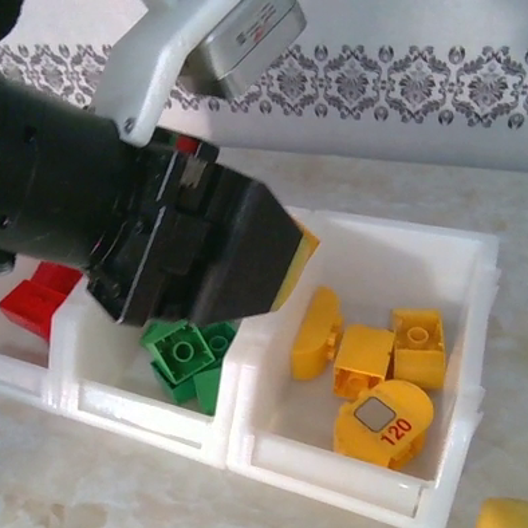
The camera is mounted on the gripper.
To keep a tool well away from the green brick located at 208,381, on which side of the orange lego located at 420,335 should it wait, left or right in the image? Right.
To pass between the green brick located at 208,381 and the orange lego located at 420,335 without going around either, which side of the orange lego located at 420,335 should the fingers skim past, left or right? Left.
